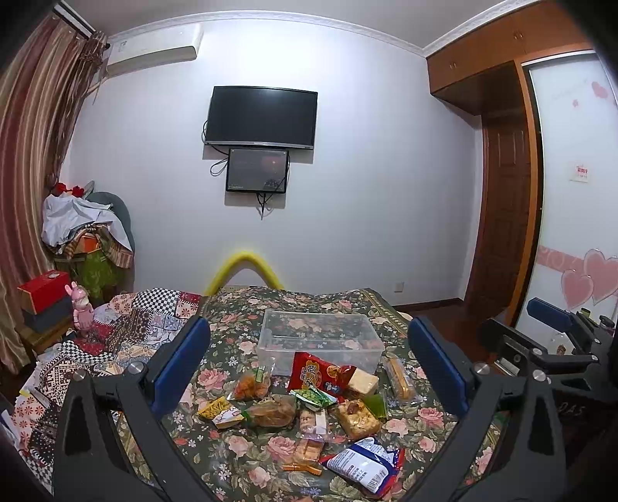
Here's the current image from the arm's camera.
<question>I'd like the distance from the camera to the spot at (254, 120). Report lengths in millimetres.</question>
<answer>1354 mm</answer>
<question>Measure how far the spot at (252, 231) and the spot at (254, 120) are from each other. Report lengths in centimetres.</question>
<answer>75.8 cm</answer>
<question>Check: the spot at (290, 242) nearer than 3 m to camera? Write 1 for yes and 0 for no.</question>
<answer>1</answer>
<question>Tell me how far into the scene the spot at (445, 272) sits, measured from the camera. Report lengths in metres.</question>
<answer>2.059 m</answer>
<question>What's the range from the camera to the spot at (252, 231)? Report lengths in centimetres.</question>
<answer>159.0 cm</answer>
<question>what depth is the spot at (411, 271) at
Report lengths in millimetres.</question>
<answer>1953 mm</answer>
